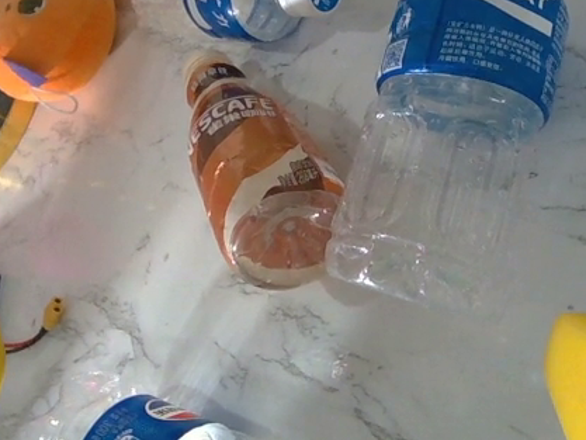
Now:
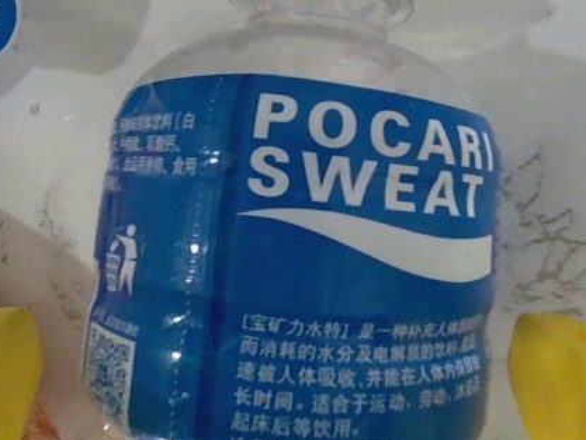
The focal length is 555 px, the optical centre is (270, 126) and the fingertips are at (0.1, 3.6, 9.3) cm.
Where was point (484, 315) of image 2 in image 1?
[545, 51]
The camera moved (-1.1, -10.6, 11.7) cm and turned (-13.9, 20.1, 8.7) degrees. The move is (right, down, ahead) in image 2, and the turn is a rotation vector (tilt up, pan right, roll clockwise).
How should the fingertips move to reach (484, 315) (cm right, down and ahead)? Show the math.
Same point in image 1: (545, 51)
Lens distortion: small
With the camera's turn undone = (545, 51) rotated by (13.9, -20.1, -8.7) degrees = (318, -105)
Parallax in y = -105 - 315 = -420 px
Pixels from centre = -105 - 126 = -231 px
Depth = (focal length * move down - pixels from centre * move ahead) / parallax = (555 * (-10.6) - (-231) * 11.7) / (-420) = (-5883 - (-2702.7)) / (-420) = -3180.3 / (-420) = 7.6 cm
Right of the camera = (x - centre x) * depth / focal length = (484 - 270) * 7.6 / 555 = 2.9 cm
Down from the camera = (y - centre y) * depth / focal length = (315 - 126) * 7.6 / 555 = 2.6 cm
From the fingertips = (right, down, depth) - fingertips = (2.9, 2.6, 7.6) - (0.1, 3.6, 9.3) = (2.8, -1.0, -1.7) cm
Would closing now pinch that exact spot? maybe
